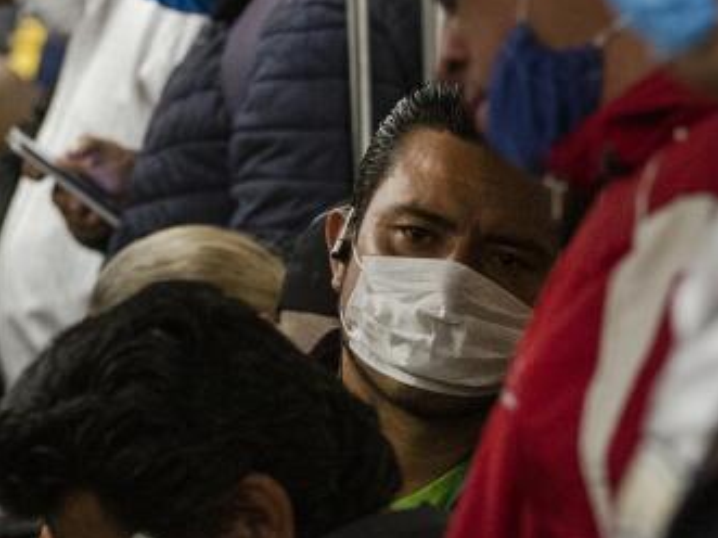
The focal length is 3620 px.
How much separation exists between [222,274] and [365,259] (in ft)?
1.85

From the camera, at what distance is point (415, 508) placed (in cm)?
341

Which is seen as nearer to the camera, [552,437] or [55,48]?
[552,437]

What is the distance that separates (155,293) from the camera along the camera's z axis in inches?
138

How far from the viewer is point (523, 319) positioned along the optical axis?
3.77 metres

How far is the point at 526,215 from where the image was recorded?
3.80 meters

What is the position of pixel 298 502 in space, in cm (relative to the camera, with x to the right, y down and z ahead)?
(-6, 22, 336)

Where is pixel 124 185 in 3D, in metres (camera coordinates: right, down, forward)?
(-0.34, -0.12, 5.29)

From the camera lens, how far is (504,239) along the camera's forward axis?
3811 mm

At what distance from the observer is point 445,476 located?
3.75 meters

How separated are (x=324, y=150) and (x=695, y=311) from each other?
101 inches

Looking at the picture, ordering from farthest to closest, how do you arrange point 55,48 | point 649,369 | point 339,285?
point 55,48 → point 339,285 → point 649,369

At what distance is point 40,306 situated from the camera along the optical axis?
570 cm

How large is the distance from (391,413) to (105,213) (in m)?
1.54

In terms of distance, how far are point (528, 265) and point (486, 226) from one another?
0.06m

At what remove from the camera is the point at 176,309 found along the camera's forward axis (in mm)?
3484

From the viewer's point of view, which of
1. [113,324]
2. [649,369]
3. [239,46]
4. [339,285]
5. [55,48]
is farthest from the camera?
[55,48]

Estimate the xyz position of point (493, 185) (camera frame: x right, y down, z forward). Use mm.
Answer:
(142, -88, 3818)

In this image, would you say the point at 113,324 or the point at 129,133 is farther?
the point at 129,133

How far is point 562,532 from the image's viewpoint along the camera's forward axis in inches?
100

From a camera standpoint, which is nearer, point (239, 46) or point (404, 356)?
point (404, 356)

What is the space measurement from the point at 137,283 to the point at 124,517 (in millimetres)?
1109

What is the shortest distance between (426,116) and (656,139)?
130cm
